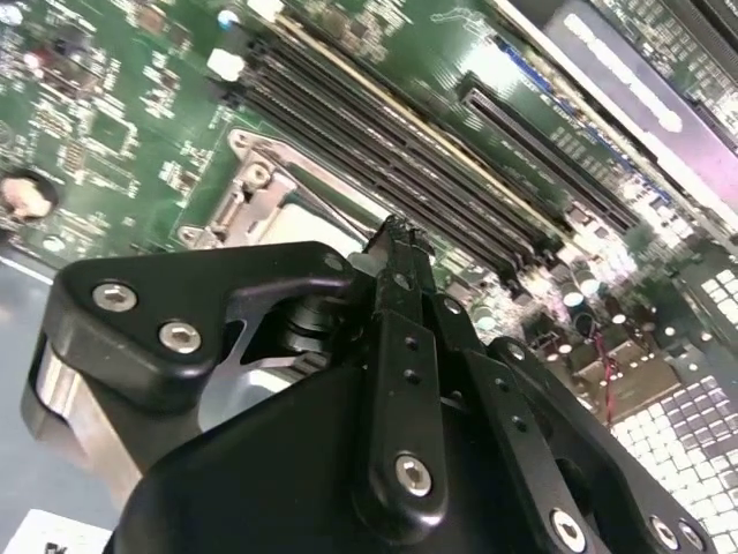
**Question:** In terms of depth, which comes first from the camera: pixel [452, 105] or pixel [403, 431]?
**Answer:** Pixel [403, 431].

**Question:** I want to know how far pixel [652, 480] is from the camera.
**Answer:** Roughly 8.7 cm.

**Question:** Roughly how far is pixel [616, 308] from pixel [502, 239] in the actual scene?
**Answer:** Roughly 6.8 cm.

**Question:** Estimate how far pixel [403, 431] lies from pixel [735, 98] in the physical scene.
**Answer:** Roughly 17.4 cm.

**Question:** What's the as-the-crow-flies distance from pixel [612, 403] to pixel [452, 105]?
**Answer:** Roughly 16.2 cm.

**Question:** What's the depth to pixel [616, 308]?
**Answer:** Roughly 21.2 cm.

